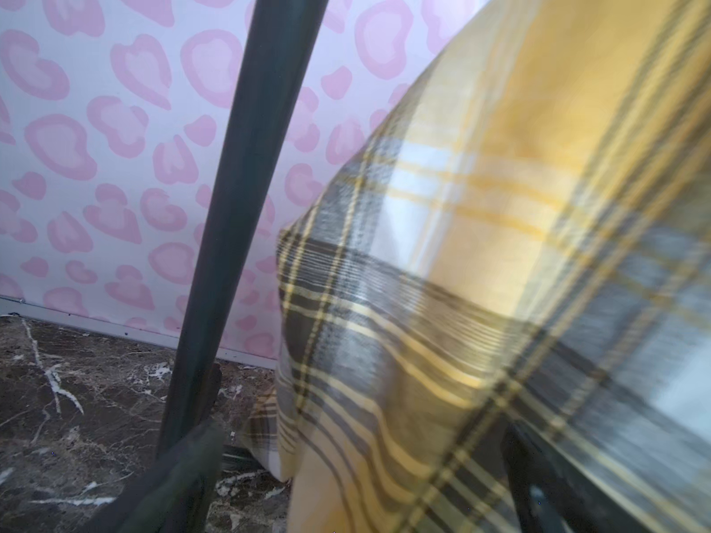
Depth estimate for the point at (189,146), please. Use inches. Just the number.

14.9

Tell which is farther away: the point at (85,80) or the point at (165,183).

point at (165,183)

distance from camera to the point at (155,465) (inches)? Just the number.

3.0

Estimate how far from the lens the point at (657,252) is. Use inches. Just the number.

3.1

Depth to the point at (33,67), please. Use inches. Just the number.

12.5

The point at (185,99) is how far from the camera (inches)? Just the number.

13.8

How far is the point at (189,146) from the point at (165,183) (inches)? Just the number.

2.4

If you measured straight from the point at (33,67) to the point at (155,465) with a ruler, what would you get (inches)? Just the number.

17.6

